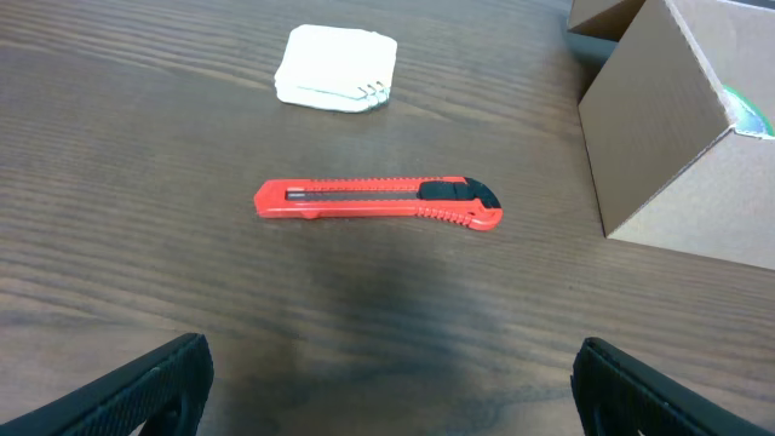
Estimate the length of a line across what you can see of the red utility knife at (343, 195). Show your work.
Physical size ~ 14.4 cm
Opposite edges: (258, 191), (499, 205)
Size in pixels = sqrt((499 - 258)**2 + (205 - 191)**2) = 241 px
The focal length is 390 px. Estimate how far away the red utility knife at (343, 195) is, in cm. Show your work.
Distance from the camera = focal length * physical size / size in pixels = 390 * 14.4 / 241 = 23.3 cm
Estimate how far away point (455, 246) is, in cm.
23.5
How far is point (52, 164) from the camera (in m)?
0.23
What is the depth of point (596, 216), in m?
0.27
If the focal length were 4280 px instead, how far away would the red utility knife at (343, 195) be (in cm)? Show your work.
Distance from the camera = focal length * physical size / size in pixels = 4280 * 14.4 / 241 = 255.7 cm
